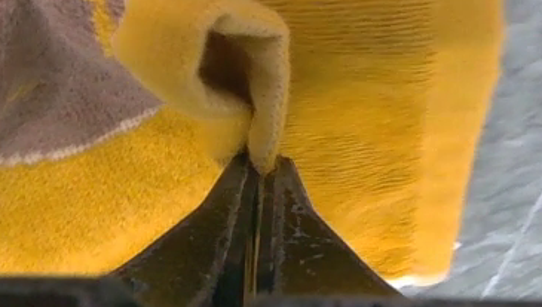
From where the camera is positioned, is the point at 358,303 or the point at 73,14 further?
the point at 73,14

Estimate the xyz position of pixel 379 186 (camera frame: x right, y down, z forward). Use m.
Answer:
(0.028, 0.008, 0.166)

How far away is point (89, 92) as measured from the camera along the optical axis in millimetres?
129

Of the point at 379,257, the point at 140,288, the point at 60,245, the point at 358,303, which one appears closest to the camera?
the point at 358,303

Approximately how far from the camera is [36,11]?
112mm

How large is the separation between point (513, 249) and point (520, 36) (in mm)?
98

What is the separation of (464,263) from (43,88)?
163mm

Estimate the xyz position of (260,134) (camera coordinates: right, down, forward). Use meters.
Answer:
(-0.002, -0.004, 0.125)

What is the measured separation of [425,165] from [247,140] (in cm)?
5.4

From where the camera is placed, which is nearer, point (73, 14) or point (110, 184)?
point (73, 14)

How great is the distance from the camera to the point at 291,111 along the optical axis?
0.14 meters

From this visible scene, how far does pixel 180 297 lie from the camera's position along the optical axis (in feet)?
0.23

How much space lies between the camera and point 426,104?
0.15 metres

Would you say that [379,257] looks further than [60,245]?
Yes

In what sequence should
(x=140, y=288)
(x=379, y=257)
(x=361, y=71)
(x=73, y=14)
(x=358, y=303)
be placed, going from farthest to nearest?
(x=379, y=257), (x=361, y=71), (x=73, y=14), (x=140, y=288), (x=358, y=303)

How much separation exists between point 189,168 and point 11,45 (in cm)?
5.0

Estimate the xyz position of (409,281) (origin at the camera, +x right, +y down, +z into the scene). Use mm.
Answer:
(42, 39, 199)

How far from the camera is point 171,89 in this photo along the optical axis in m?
0.11

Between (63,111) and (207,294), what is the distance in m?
0.07

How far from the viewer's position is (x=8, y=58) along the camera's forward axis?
0.382ft

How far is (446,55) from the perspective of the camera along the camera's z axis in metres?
0.14

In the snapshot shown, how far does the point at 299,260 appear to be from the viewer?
85mm

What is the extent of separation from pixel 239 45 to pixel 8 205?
6.9cm
